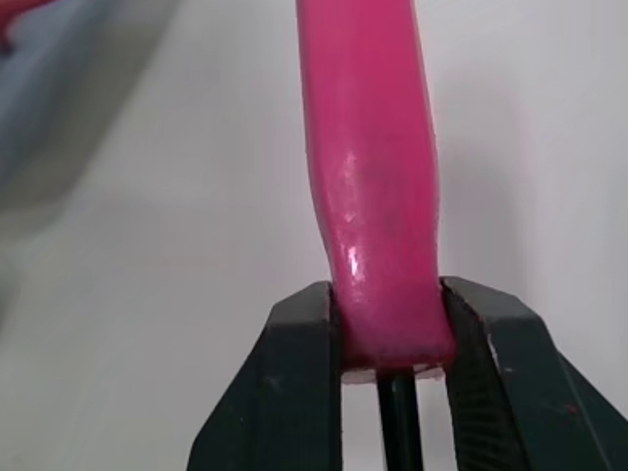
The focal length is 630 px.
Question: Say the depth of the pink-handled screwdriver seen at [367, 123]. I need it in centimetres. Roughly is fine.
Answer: 10

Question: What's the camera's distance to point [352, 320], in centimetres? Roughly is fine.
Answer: 9

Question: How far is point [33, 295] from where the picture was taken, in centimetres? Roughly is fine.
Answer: 17

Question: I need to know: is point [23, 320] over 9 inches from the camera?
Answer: no

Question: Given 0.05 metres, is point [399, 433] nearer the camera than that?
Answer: no

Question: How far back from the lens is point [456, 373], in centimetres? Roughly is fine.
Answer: 8

